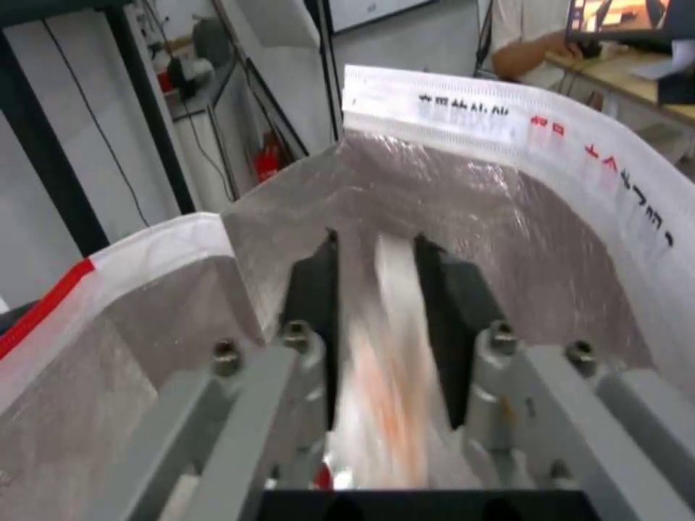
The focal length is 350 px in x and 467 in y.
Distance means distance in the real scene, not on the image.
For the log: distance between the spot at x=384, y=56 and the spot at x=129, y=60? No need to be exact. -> about 2.0 m
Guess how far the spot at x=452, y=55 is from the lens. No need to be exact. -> about 2.8 m
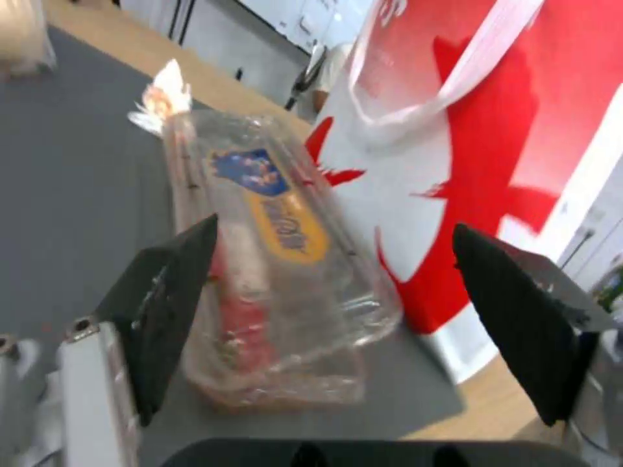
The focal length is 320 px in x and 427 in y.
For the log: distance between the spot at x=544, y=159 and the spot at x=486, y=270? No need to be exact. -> about 0.2 m
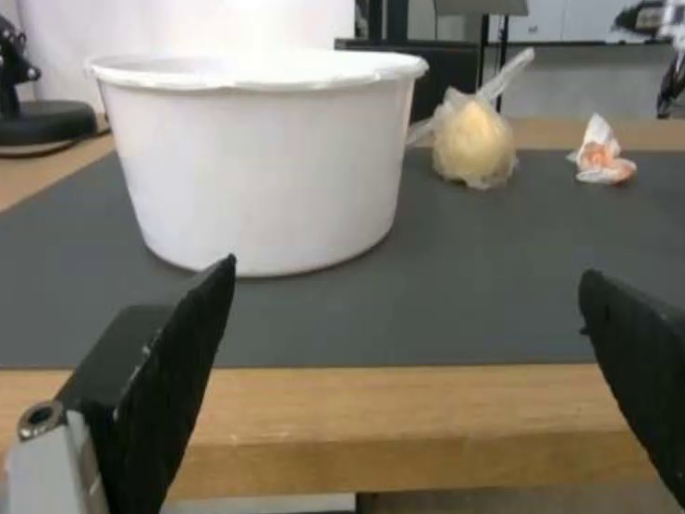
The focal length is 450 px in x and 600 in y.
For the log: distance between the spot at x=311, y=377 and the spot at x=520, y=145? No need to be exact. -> about 0.5 m
